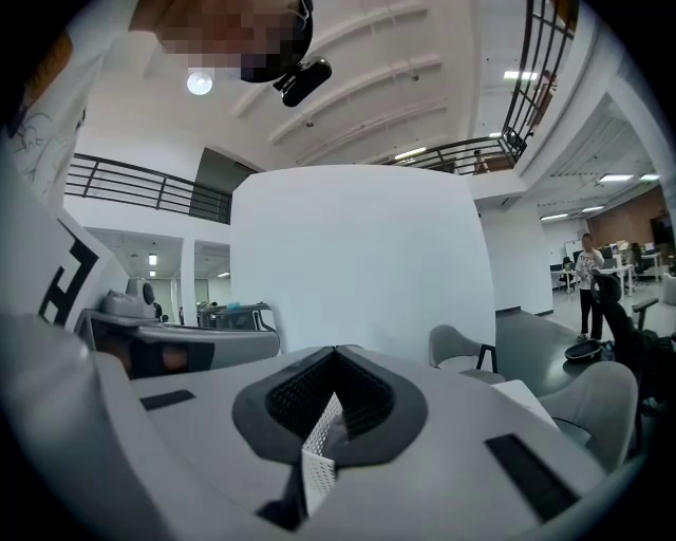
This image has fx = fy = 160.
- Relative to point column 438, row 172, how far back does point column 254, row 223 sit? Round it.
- 1.3 metres
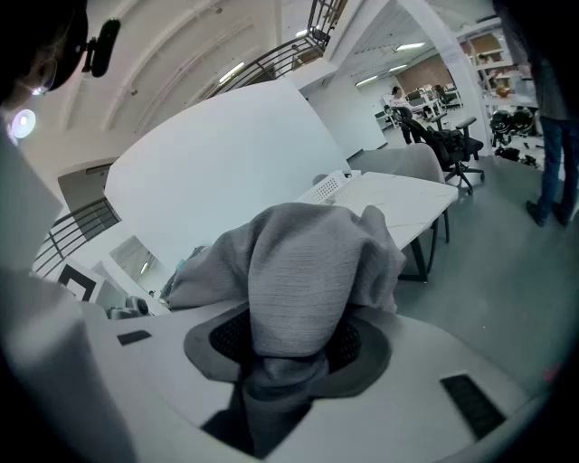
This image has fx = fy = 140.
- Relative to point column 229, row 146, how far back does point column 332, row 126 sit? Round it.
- 2.1 metres
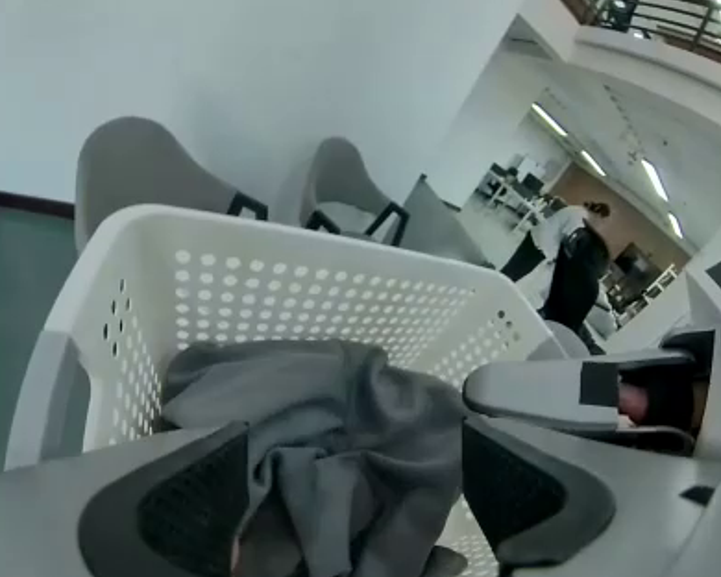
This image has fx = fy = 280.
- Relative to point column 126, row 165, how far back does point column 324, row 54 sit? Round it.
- 0.4 metres
